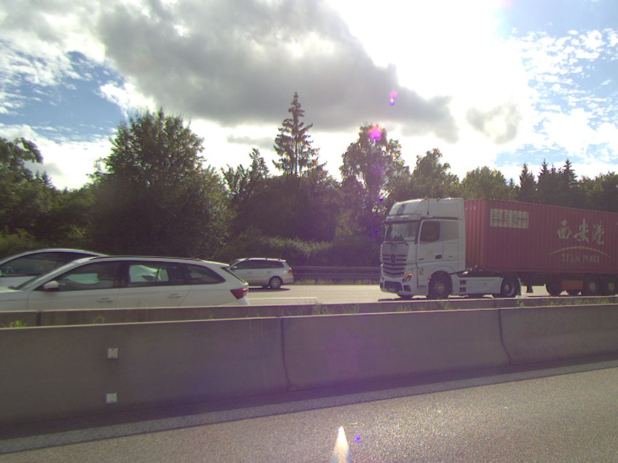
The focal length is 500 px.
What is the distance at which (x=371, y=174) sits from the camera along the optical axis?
54160mm

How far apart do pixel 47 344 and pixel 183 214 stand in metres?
29.0

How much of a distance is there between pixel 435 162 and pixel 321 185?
13542 millimetres

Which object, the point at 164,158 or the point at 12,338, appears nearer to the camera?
the point at 12,338

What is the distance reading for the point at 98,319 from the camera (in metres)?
6.29

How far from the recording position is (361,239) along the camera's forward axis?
38725 millimetres

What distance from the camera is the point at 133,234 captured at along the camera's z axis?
32.1 metres

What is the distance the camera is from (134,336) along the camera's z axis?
17.5 feet

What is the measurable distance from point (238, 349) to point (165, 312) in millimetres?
1396

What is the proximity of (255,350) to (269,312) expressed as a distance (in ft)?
4.43

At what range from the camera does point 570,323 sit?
797 cm

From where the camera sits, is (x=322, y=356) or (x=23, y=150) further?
(x=23, y=150)

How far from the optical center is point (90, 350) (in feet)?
16.9

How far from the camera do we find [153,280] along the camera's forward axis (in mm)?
8254

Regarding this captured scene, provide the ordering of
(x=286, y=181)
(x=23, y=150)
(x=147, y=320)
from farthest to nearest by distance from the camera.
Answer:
(x=286, y=181), (x=23, y=150), (x=147, y=320)

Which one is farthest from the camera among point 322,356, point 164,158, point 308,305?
point 164,158

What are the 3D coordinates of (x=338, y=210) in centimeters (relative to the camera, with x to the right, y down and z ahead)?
(346, -227, 5715)

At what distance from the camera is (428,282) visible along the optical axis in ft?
61.8

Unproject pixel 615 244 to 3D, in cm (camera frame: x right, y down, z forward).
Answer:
(1512, 59, 2330)

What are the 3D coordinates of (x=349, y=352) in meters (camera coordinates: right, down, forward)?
(0.52, 1.45, 6.23)

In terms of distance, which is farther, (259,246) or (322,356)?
(259,246)

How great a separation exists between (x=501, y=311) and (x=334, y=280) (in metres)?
23.0

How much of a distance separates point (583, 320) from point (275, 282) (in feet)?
17.7
